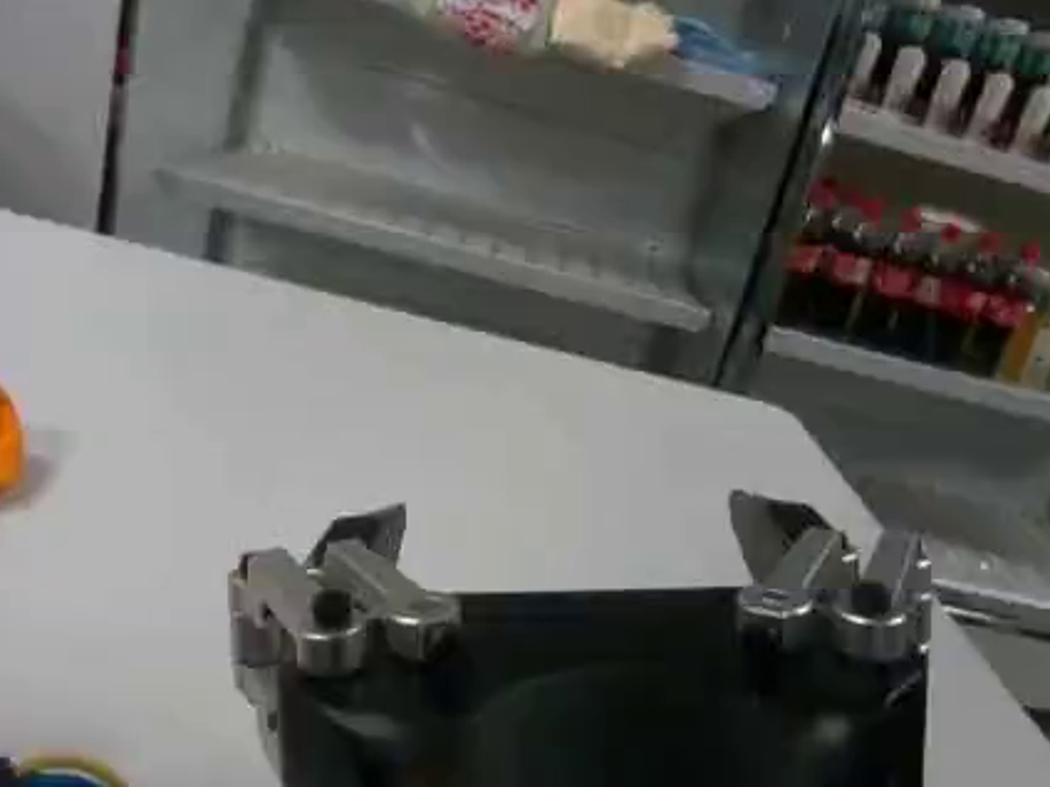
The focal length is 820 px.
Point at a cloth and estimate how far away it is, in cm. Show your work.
Position in the image: (612, 33)
Edges: (552, 18), (675, 45)
Apparent span = √((675 − 552)² + (45 − 18)²) = 126 px
True span ≈ 18.6 cm
Distance = focal length × true span ÷ apparent span = 820 × 18.6 ÷ 126 = 121.0 cm
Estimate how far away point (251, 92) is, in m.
1.592
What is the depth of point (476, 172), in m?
1.629
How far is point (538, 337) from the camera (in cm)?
168.1
